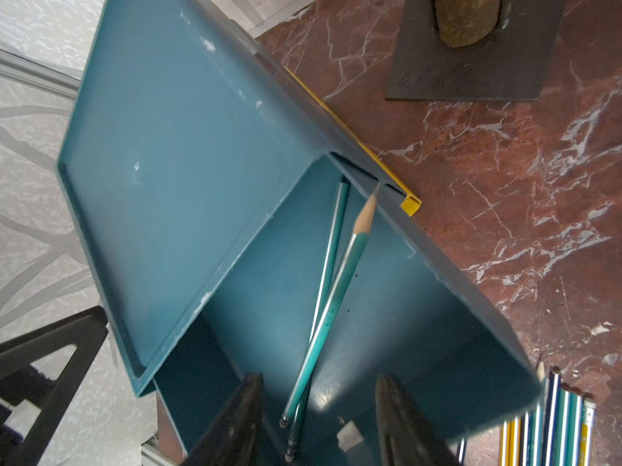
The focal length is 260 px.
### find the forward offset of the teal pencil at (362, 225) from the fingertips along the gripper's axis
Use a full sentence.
Ignoring sideways offset, the teal pencil at (362, 225) is ahead of the fingertips along the gripper's axis by 2.7 cm.

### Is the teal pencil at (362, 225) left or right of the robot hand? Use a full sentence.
The teal pencil at (362, 225) lies to the gripper's right.

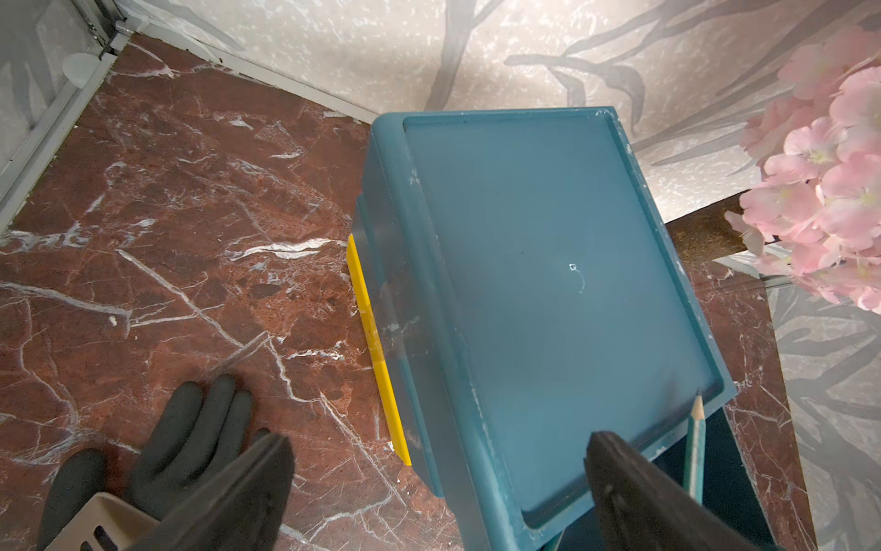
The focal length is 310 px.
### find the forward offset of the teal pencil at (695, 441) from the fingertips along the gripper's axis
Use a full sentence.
Ignoring sideways offset, the teal pencil at (695, 441) is ahead of the fingertips along the gripper's axis by 5.5 cm.

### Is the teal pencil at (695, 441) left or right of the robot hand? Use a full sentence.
The teal pencil at (695, 441) lies to the gripper's right.

